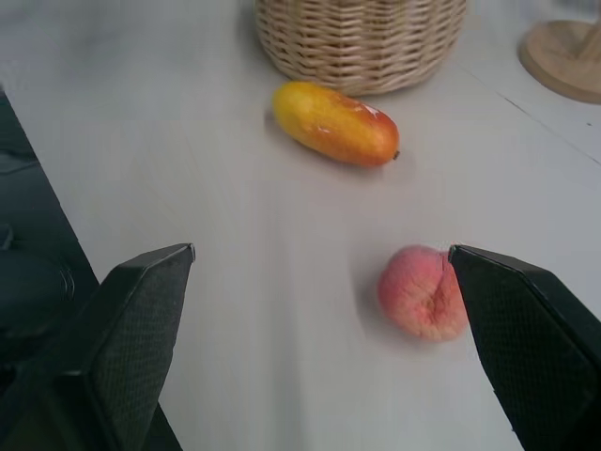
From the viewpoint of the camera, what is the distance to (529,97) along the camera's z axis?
376 mm

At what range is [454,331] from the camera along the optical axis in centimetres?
20.9

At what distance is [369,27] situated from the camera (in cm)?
29.4

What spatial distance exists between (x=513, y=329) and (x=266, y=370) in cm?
18.8

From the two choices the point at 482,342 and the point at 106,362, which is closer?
the point at 106,362

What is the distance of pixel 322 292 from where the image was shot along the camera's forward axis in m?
0.262

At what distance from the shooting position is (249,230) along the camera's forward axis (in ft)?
0.938

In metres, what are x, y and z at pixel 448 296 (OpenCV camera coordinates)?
(0.086, 0.041, 0.209)

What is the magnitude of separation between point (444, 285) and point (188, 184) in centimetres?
21.1

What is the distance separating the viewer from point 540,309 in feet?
0.214

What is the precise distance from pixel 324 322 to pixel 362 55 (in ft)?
0.726

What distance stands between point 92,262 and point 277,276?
0.135 m

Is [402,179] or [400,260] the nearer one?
[400,260]

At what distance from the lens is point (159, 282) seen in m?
0.078

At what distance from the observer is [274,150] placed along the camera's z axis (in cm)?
32.6

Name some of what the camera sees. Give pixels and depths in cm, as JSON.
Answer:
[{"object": "peach", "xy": [423, 292], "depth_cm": 21.2}, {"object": "basket", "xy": [362, 41], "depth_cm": 30.2}, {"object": "mango", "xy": [335, 123], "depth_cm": 27.7}]

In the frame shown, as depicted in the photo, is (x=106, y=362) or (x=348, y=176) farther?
(x=348, y=176)

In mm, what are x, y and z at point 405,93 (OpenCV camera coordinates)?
(107, -128, 361)
